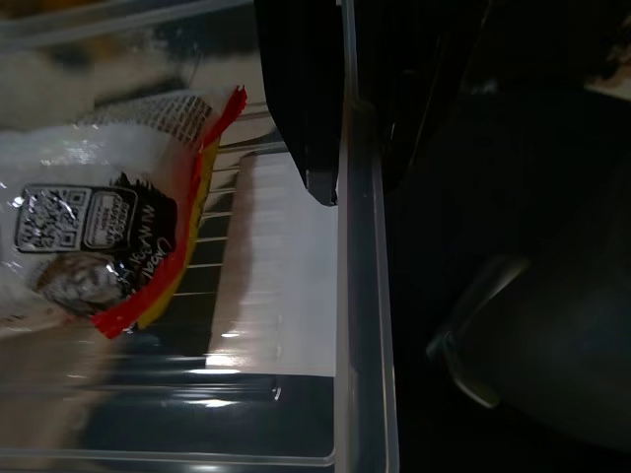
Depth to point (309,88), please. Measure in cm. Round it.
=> approx. 7 cm
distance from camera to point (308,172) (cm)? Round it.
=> approx. 8 cm
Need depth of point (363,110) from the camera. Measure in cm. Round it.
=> approx. 8 cm
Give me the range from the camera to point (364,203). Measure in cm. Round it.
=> approx. 8 cm
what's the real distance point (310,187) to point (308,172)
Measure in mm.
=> approx. 6 mm
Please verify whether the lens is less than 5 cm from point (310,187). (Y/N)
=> N
